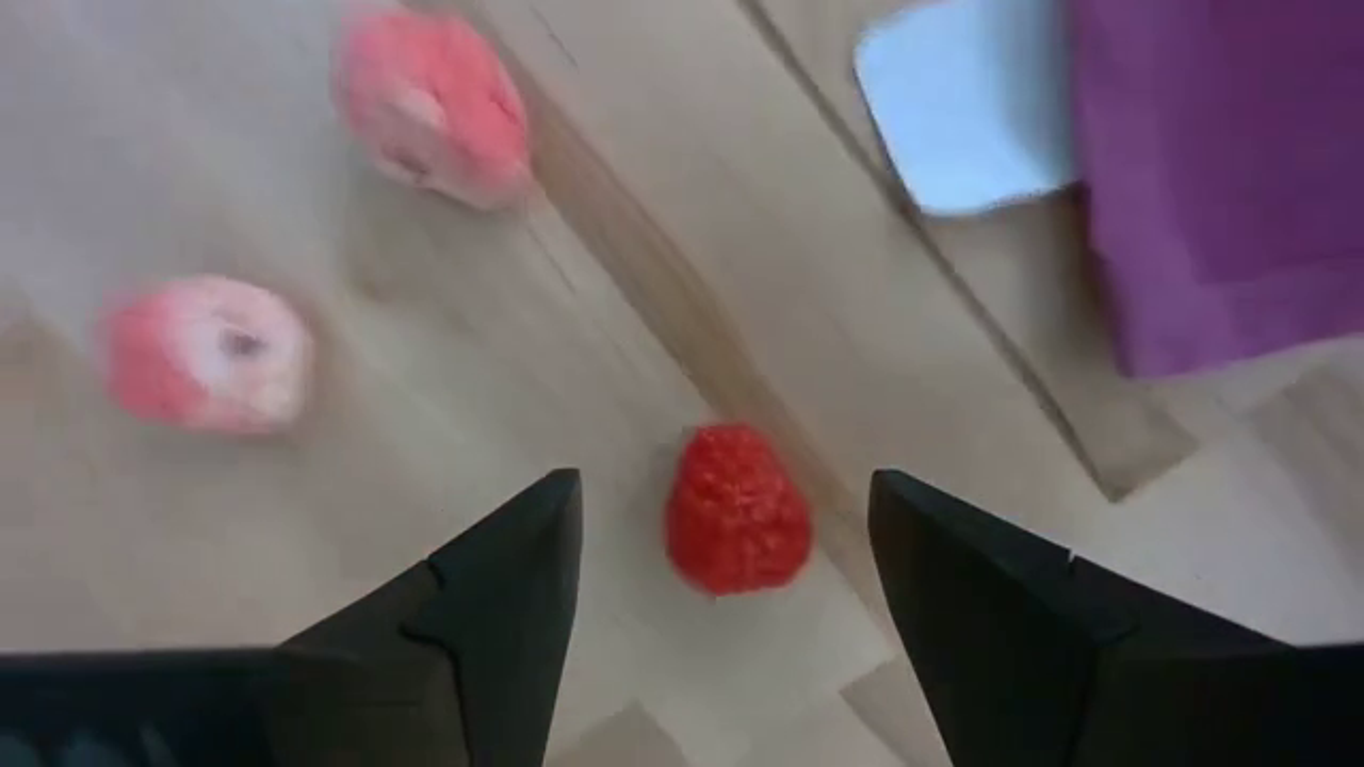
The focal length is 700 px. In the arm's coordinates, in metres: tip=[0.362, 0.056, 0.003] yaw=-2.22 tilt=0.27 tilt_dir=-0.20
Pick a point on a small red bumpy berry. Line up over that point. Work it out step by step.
Small red bumpy berry: pixel (736, 520)
Going straight down, the gripper lands at: (749, 498)
Gap right in the image ≈ -0.002 m
Gap up in the image ≈ -0.001 m
Image right, in the arm's axes = (cos(yaw), sin(yaw)) = (cos(-2.22), sin(-2.22)) = (-0.605, -0.797)
Image up, in the arm's axes = (-sin(yaw), cos(yaw)) = (0.797, -0.605)
Move = gap right × image right + gap up × image up = -0.002 × (-0.605, -0.797) + (-0.001) × (0.797, -0.605) = (0.000, 0.002) m
New position = tip + move = (0.362, 0.056) + (0.000, 0.002) = (0.362, 0.058) m
Length of the move = √(0.000² + 0.002²) = 0.002 m
Lined up to begin with (within 0.02 m)? 0.002 < 0.02, so yes
